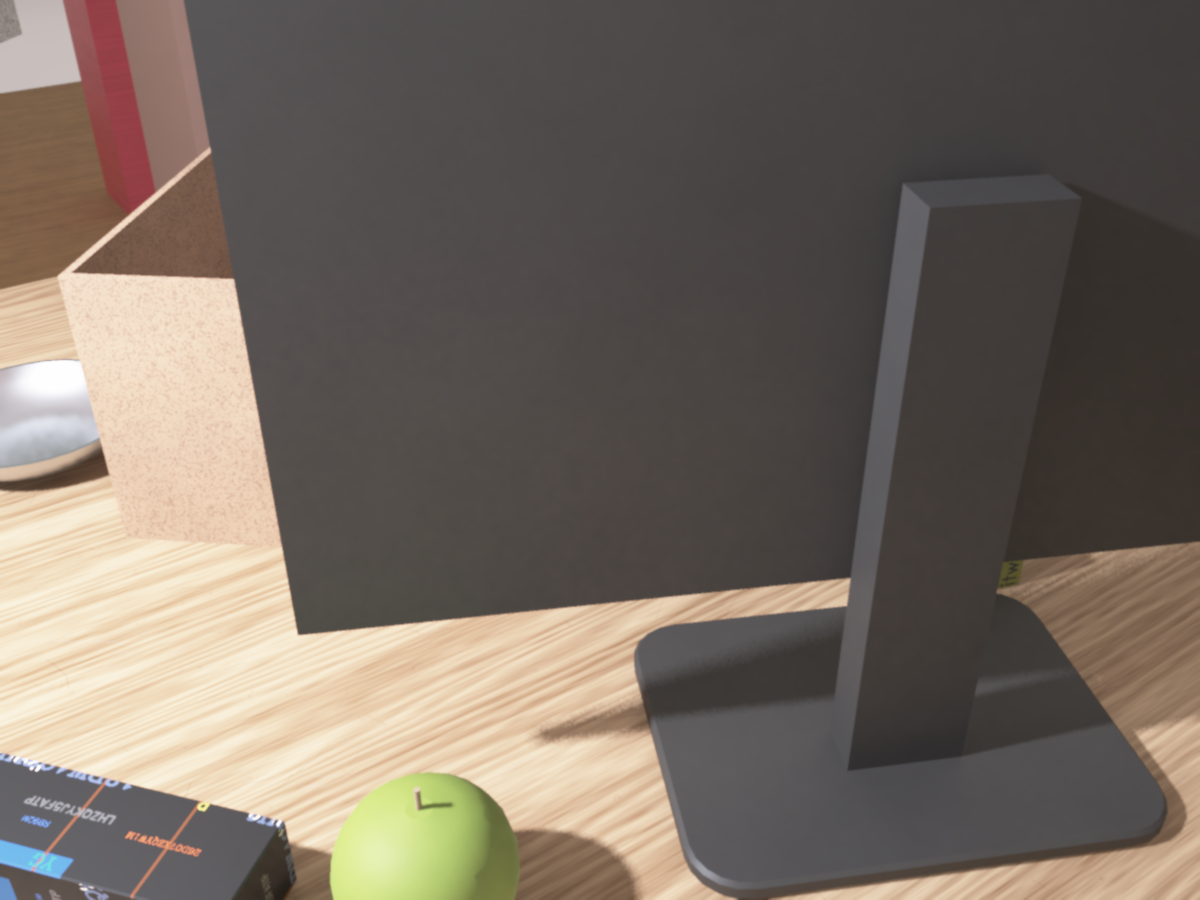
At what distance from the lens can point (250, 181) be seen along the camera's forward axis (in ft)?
1.296

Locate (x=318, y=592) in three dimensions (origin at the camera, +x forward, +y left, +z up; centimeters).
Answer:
(48.6, 11.3, -5.7)

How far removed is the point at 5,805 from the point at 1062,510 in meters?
0.465

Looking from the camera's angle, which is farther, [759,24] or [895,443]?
[895,443]

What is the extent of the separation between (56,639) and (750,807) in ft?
1.245

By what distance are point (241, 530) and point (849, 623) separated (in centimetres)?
37.1

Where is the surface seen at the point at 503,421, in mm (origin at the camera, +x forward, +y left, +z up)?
(458, 37, 11)

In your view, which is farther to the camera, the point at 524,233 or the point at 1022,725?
the point at 1022,725

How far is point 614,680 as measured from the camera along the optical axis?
618mm

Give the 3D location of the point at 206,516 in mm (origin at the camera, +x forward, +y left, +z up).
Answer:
(710, 231, -39)

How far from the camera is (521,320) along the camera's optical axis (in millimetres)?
437

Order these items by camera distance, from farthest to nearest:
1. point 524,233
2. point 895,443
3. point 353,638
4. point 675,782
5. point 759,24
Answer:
1. point 353,638
2. point 675,782
3. point 895,443
4. point 524,233
5. point 759,24

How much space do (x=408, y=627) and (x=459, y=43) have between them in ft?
1.173

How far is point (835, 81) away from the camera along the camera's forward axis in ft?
1.339

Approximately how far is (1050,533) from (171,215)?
1.795ft

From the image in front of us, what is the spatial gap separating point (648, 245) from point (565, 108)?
0.058 m

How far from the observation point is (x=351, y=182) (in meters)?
0.400

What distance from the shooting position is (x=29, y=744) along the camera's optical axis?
22.92 inches

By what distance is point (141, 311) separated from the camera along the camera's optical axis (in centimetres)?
64.1

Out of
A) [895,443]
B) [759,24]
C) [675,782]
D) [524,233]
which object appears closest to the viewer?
[759,24]

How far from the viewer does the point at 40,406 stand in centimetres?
84.5

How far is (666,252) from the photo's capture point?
1.415 feet
